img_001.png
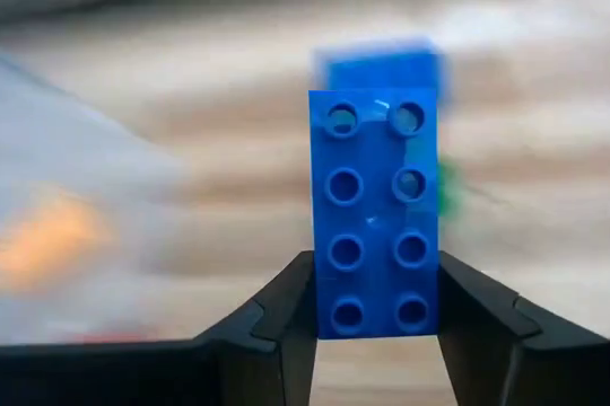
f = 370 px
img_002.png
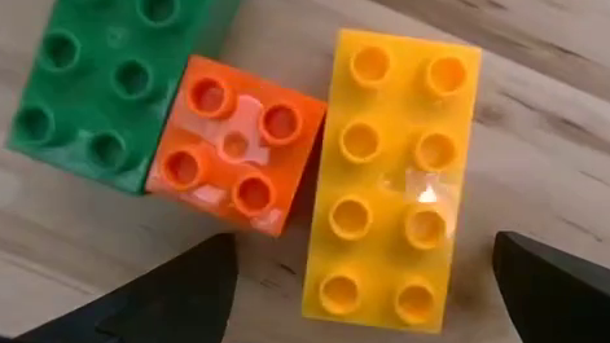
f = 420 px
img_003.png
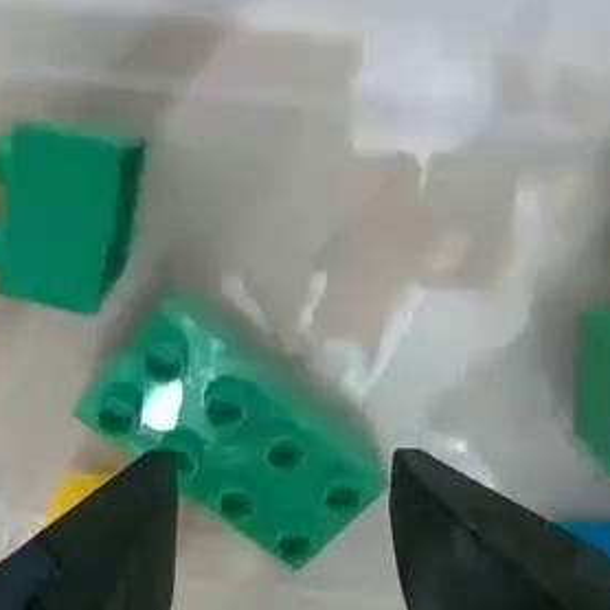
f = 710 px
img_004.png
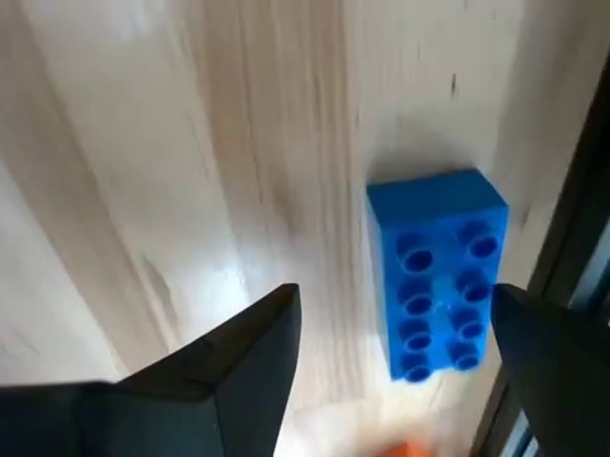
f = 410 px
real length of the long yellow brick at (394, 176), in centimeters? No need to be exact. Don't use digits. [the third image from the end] six centimetres
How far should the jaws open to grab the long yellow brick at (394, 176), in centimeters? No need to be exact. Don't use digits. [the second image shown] three centimetres
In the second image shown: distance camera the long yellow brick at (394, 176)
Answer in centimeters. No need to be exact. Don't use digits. nine centimetres
